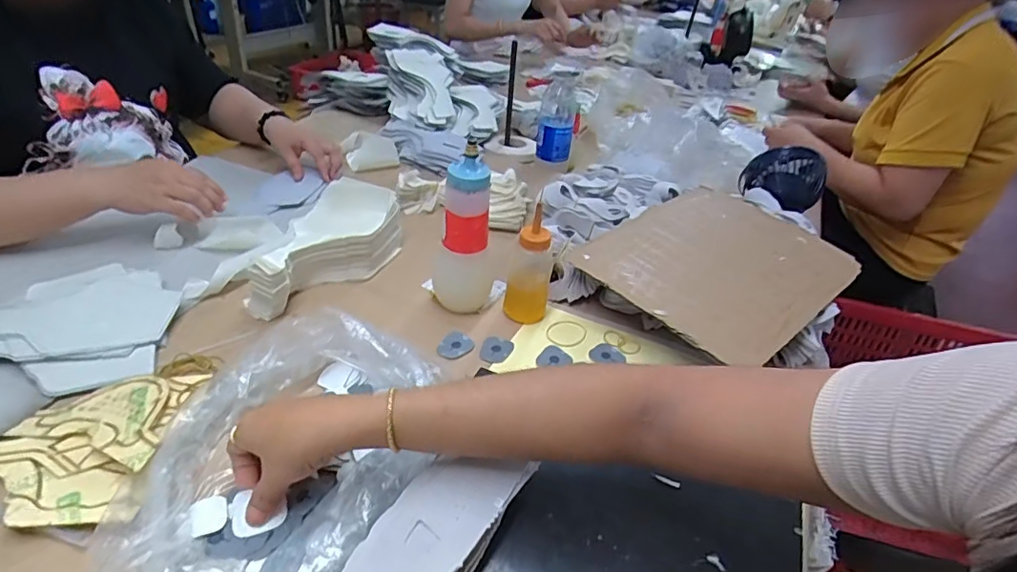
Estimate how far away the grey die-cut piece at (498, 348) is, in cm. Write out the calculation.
Endpoints: (479, 349), (513, 349)
Physical size ≈ 3.7 cm
Size in the image = 513 - 479 = 34 px
Focal length ≈ 540 px
Distance from the camera = focal length × physical size / size in the image = 540 × 3.7 / 34 = 58.8 cm
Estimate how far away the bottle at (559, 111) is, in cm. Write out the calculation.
Endpoints: (566, 70), (549, 163)
Physical size ≈ 17.5 cm
Size in the image = √((566 - 549)² + (163 - 70)²) = 95 px
Distance from the camera = focal length × physical size / size in the image = 540 × 17.5 / 95 = 99.5 cm
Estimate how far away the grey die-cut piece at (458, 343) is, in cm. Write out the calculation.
Endpoints: (437, 346), (474, 345)
Physical size ≈ 4.1 cm
Size in the image = √((474 - 437)² + (346 - 345)²) = 37 px
Distance from the camera = focal length × physical size / size in the image = 540 × 4.1 / 37 = 59.8 cm
